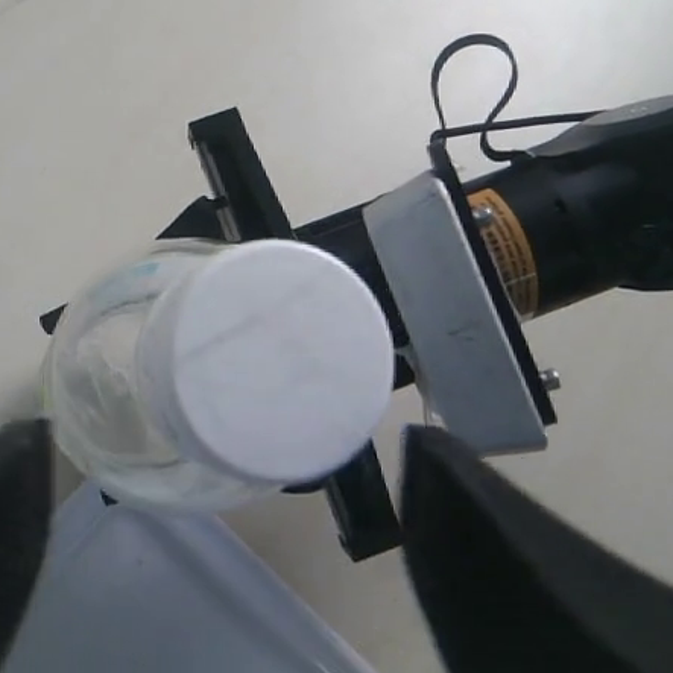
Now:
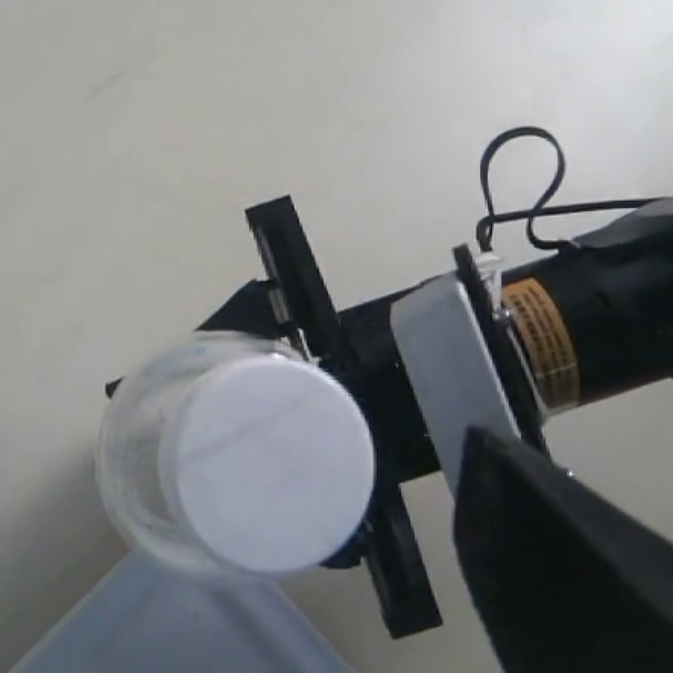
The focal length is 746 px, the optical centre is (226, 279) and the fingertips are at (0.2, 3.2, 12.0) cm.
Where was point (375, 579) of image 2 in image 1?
[335, 503]
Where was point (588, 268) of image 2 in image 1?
[544, 176]
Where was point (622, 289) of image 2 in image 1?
[578, 196]
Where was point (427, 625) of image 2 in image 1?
[388, 546]
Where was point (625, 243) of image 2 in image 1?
[579, 151]
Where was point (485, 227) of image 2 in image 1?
[439, 138]
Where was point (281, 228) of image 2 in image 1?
[228, 143]
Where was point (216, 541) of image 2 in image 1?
[224, 447]
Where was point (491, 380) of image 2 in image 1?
[475, 279]
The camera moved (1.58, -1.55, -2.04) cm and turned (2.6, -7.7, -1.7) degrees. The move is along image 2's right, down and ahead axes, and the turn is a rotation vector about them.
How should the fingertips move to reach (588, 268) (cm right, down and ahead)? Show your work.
In image 1: (544, 176)
Lens distortion: small
Without the rotation = (544, 176) rotated by (-2.6, 7.7, 1.7) degrees = (671, 216)
Shift in x = 671 - 588 = 83 px
Pixels from centre = 671 - 226 = 445 px
Depth = (focal length × move right - pixels from centre × move ahead) / shift = (746 × 1.58 - 445 × (-2.04)) / 83 = (1178.68 - (-907.8)) / 83 = 2086.48 / 83 = 25.1 cm
Right of the camera = (x - centre x) × depth / focal length = (588 - 226) × 25.1 / 746 = 12.2 cm
Down from the camera = (y - centre y) × depth / focal length = (268 - 279) × 25.1 / 746 = -0.4 cm
Offset = (right, down, depth) - fingertips = (12.2, -0.4, 25.1) - (0.2, 3.2, 12.0) = (12.0, -3.6, 13.1) cm
Is that point where the fingertips would close? no
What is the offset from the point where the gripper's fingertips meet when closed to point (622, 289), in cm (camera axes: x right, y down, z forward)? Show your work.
In image 1: (578, 196)
Lens distortion: small
Without the rotation = (578, 196) rotated by (-2.6, 7.7, 1.7) degrees = (710, 238)
Shift in x = 710 - 622 = 88 px
Pixels from centre = 710 - 226 = 484 px
Depth = (focal length × move right - pixels from centre × move ahead) / shift = (746 × 1.58 - 484 × (-2.04)) / 88 = (1178.68 - (-987.36)) / 88 = 2166.04 / 88 = 24.6 cm
Right of the camera ≈ 12.8 cm
Down from the camera ≈ 0.3 cm
Offset = (right, down, depth) - fingertips = (12.8, 0.3, 24.6) - (0.2, 3.2, 12.0) = (12.6, -2.9, 12.6) cm
Is that point where the fingertips would close? no
